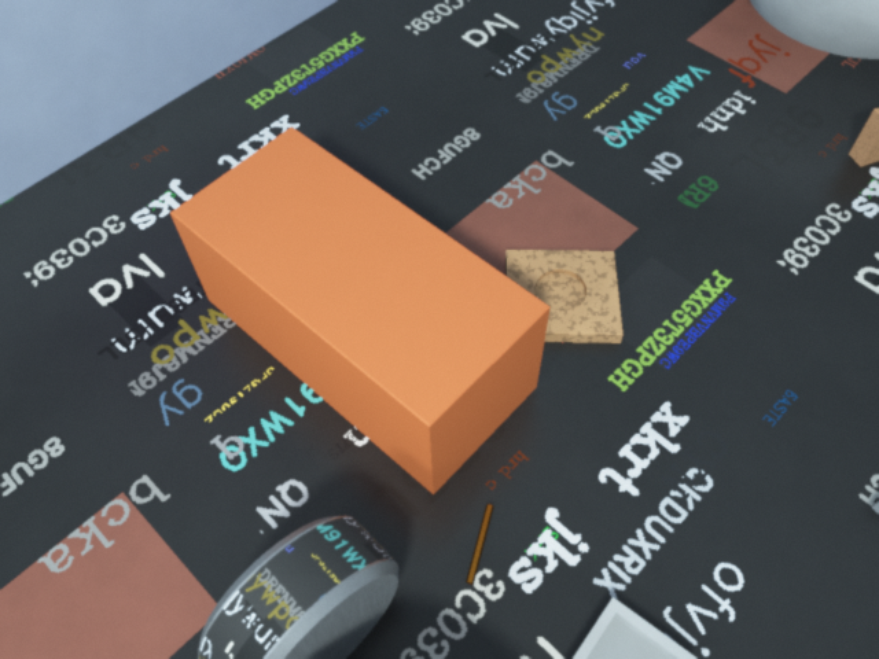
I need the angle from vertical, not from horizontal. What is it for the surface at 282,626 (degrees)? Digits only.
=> 77
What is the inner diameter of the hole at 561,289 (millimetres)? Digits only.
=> 30
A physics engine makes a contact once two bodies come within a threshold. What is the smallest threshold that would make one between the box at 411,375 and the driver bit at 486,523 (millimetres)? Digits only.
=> 24
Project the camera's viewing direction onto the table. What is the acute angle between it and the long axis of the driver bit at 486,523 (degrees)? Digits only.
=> 17
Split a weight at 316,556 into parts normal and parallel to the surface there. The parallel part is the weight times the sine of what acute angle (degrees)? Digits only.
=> 22
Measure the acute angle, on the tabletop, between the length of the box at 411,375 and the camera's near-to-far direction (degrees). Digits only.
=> 46
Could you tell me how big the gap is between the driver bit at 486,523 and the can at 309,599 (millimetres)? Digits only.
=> 40
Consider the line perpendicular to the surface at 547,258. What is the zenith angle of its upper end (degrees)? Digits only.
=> 0
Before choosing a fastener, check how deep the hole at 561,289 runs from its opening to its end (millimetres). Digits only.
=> 4
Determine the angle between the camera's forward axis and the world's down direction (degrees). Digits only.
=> 33
